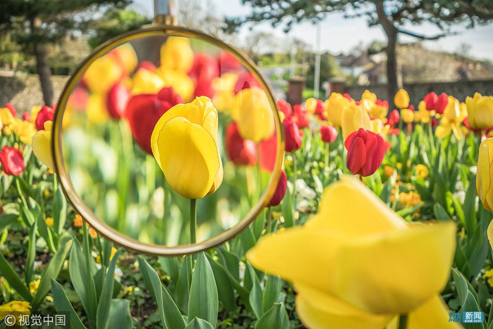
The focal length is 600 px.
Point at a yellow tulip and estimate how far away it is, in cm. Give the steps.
Location: (189, 148)
Edge pixels: (185, 104), (194, 198)
Span in pixels = √((194 − 185)² + (198 − 104)²) = 94 px
Actual span ≈ 5.6 cm
Depth = focal length × actual span / span in pixels = 600 × 5.6 / 94 = 35.7 cm
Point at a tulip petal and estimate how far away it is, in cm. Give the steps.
Location: (395, 268)
Edge pixels: (334, 289), (454, 247)
Span in pixels = √((454 − 334)² + (289 − 247)²) = 127 px
Actual span ≈ 5.0 cm
Depth = focal length × actual span / span in pixels = 600 × 5.0 / 127 = 23.6 cm
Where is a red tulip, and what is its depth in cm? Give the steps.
Location: (149, 114)
Edge pixels: (134, 138), (167, 86)
Span in pixels = √((167 − 134)² + (138 − 86)²) = 62 px
Actual span ≈ 4.1 cm
Depth = focal length × actual span / span in pixels = 600 × 4.1 / 62 = 39.7 cm
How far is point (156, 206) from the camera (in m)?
0.41
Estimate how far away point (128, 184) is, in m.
0.40
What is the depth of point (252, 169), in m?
0.40
